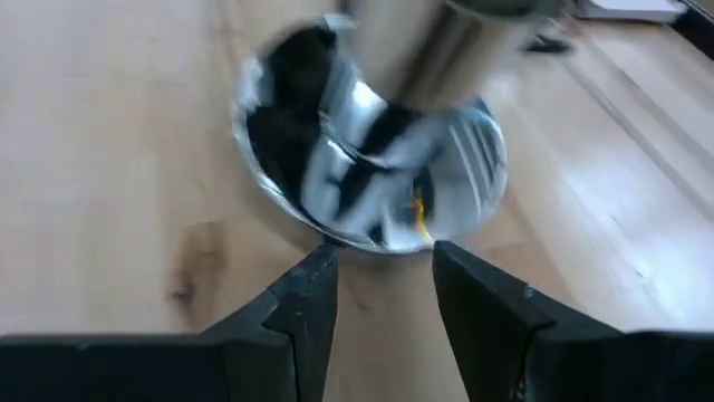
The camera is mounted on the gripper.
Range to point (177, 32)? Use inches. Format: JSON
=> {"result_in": 7}
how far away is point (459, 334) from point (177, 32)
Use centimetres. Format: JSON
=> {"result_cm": 17}
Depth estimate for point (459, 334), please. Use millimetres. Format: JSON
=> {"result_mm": 87}
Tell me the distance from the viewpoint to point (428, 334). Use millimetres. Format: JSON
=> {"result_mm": 117}
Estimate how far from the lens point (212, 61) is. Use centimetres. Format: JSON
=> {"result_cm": 16}
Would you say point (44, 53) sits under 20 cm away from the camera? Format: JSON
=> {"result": true}
